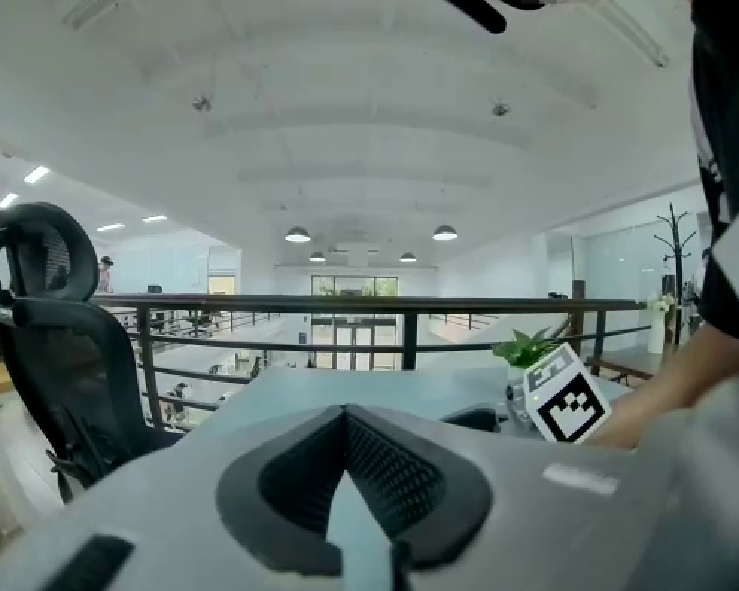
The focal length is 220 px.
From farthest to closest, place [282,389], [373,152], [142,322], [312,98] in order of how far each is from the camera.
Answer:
1. [373,152]
2. [312,98]
3. [142,322]
4. [282,389]

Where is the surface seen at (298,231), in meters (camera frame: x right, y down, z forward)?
(-1.337, -1.244, 4.096)

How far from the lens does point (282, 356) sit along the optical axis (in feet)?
24.395

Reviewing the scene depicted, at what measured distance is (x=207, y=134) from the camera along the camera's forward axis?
2.634m

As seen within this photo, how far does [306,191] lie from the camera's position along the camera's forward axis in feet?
15.865

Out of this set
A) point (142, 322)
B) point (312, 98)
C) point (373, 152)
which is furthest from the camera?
point (373, 152)

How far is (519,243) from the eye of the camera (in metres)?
4.229

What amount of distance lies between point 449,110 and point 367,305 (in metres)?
3.389

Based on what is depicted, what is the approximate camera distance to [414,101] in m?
2.553

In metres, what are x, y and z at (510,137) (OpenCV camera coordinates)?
(2.360, -2.544, 3.002)

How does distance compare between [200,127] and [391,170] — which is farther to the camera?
[391,170]

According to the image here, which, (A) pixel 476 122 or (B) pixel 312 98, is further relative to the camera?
(A) pixel 476 122

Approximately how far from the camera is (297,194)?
16.170 feet

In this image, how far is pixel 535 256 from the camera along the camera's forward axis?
3837 millimetres

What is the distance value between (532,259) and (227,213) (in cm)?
606.7

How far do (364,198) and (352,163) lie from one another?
128.8 centimetres

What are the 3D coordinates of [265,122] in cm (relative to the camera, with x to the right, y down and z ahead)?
(-149.2, -266.1, 271.2)

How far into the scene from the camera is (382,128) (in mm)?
3096

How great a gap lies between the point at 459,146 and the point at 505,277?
2754 mm

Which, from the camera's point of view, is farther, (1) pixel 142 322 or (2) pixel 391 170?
(2) pixel 391 170

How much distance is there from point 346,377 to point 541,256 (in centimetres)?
467.9

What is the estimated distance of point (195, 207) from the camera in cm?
295.1

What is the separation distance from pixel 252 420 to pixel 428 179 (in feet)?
16.723
